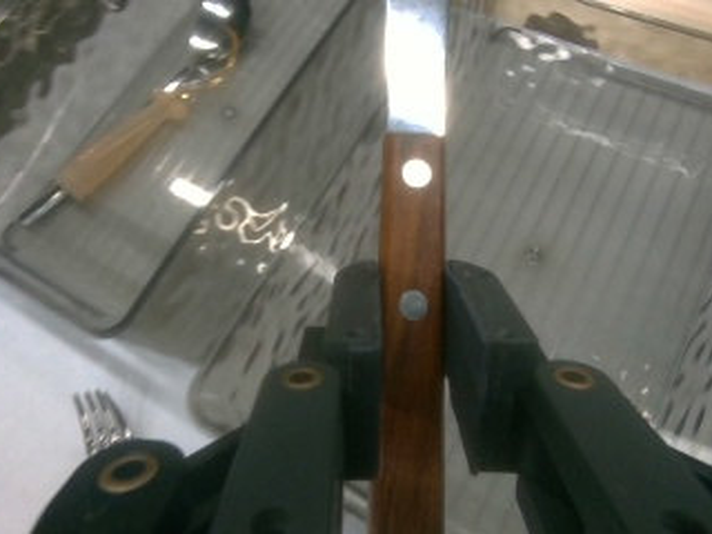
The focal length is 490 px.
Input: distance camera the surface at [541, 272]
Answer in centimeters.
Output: 22.9 cm
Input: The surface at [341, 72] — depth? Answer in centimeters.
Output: 21.9 cm
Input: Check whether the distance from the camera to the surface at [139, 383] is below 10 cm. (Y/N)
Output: N
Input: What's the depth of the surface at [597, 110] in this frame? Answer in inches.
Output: 10.0 in
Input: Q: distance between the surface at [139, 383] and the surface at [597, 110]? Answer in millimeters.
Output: 274 mm
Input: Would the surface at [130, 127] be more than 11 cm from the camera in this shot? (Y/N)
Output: Y
